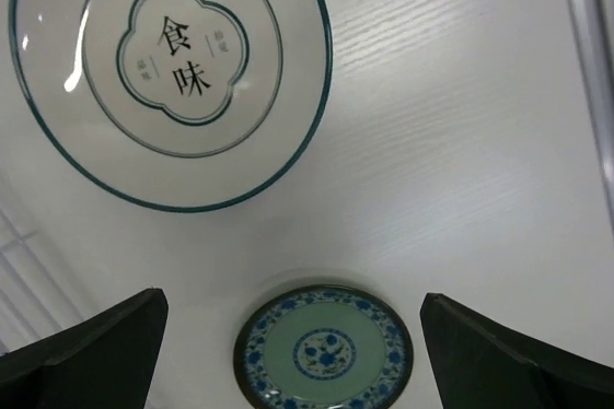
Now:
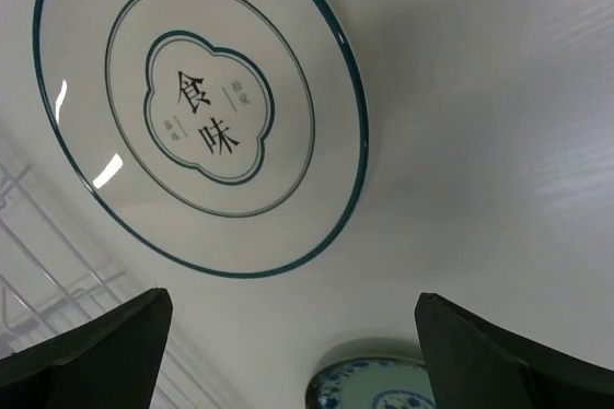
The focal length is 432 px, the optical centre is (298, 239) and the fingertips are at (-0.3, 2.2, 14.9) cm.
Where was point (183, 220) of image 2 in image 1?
[134, 159]
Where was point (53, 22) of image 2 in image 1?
out of view
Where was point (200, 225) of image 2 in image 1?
[152, 165]
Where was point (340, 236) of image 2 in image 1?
[287, 173]
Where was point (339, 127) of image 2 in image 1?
[304, 76]
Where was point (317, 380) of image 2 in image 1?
[247, 330]
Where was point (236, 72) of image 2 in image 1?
[221, 24]
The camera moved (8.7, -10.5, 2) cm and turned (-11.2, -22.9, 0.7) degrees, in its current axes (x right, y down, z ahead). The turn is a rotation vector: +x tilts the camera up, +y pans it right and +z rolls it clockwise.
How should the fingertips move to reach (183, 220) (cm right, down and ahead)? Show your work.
Match in image 1: (134, 159)
Lens distortion: small
Corrected for the turn = (134, 159) rotated by (11.2, 22.9, -0.7) degrees = (309, 76)
Disparity in y = 76 − 220 = -144 px
Pixels from centre = 76 − 239 = -163 px
Depth = (focal length × move down − pixels from centre × move ahead) / disparity = (432 × (-10.5) − (-163) × 2) / (-144) = (-4536 − (-326)) / (-144) = -4210 / (-144) = 29.2 cm
Right of the camera = (x − centre x) × depth / focal length = (183 − 298) × 29.2 / 432 = -7.8 cm
Down from the camera = (y − centre y) × depth / focal length = (220 − 239) × 29.2 / 432 = -1.3 cm
Offset = (right, down, depth) − fingertips = (-7.8, -1.3, 29.2) − (-0.3, 2.2, 14.9) = (-7.5, -3.5, 14.3) cm
Between the fingers? no
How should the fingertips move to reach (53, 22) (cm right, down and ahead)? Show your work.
Match in image 1: out of view, so can't triangulate
Estimated depth ≈ 25.0 cm
Right of the camera ≈ -14.4 cm
Down from the camera ≈ -12.8 cm
Offset = (right, down, depth) − fingertips = (-14.4, -12.8, 25.0) − (-0.3, 2.2, 14.9) = (-14.1, -15.0, 10.1) cm
Between the fingers? no
